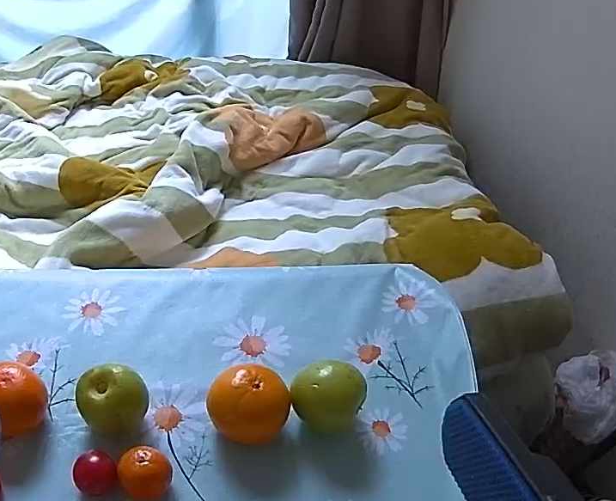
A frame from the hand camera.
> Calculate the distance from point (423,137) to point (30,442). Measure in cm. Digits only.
93.2
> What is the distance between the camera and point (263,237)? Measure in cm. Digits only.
80.2
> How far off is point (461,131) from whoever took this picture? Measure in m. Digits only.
1.343
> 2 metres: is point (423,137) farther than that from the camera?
No.
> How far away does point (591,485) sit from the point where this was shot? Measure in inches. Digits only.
31.4
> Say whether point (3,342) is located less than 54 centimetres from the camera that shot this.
Yes.
